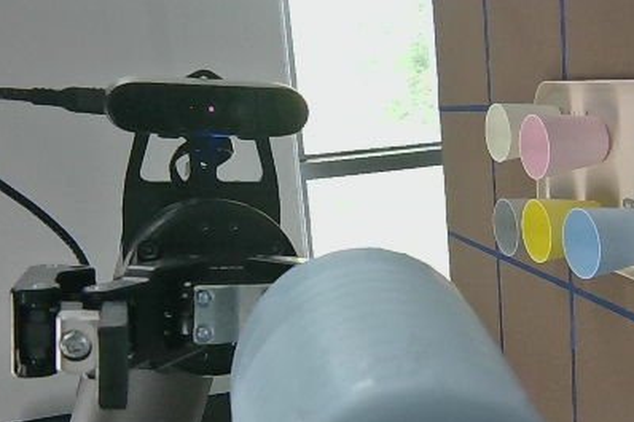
More than 0.03 m wide: is that true of the cup at 567,142? (yes/no)
=> yes
The length of the cup at 567,142 is what in metres?
=> about 0.102 m
i need the depth for the cup at 567,142
Give it in metres.
=> about 0.839 m
